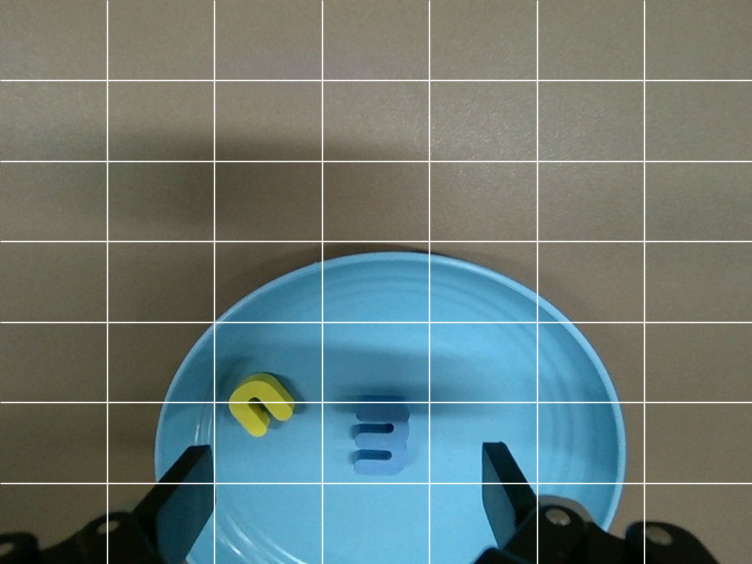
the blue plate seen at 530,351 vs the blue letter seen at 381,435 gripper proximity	The blue letter.
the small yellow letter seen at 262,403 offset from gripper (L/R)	Left 4 centimeters.
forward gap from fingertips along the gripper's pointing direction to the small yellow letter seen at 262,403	4 centimeters.
